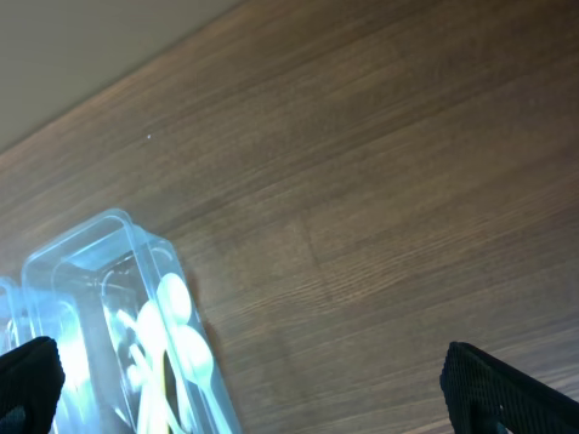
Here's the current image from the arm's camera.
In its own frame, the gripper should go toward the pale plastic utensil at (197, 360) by 58 millimetres to the left and 236 millimetres down.
